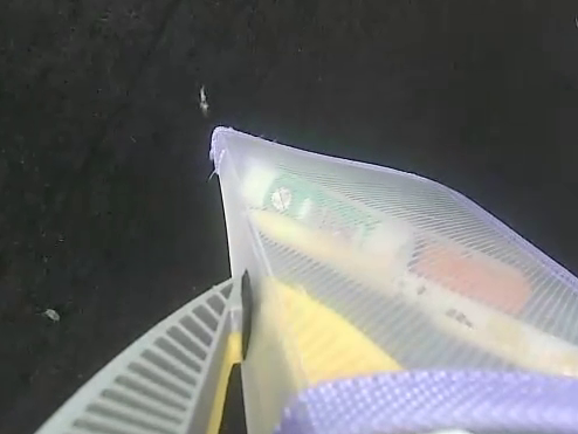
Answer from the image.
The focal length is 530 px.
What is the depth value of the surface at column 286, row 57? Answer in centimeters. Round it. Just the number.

25

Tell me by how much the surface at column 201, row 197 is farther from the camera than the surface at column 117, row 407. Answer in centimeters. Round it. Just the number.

16

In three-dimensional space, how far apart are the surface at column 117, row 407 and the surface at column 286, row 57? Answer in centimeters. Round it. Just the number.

20

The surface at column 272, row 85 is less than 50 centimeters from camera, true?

yep

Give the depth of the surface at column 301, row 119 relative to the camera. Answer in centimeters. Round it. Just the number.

25

